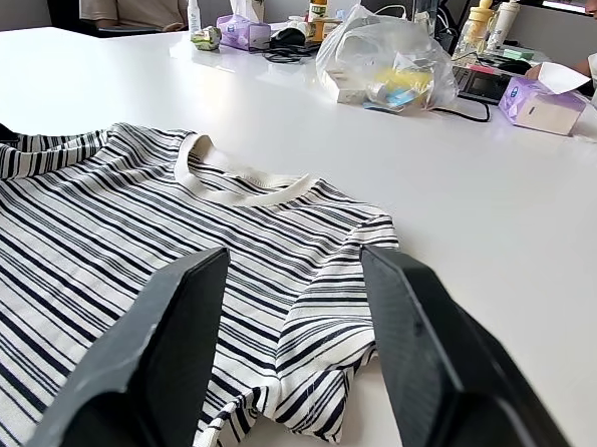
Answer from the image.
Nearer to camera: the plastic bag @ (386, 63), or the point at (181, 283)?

The point at (181, 283)

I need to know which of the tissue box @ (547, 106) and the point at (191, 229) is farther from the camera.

The tissue box @ (547, 106)

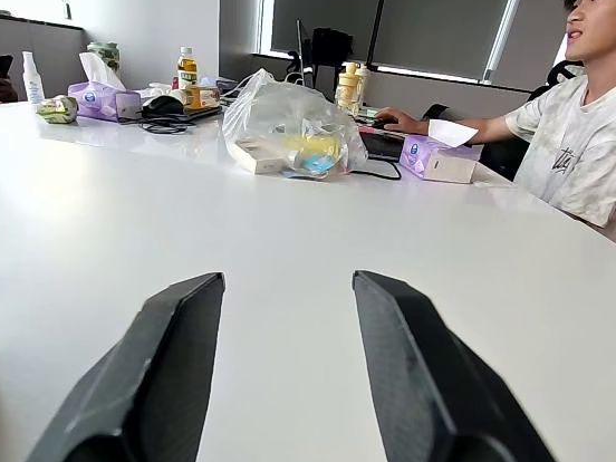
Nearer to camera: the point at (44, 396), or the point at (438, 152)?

The point at (44, 396)

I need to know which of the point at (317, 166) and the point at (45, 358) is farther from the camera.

The point at (317, 166)

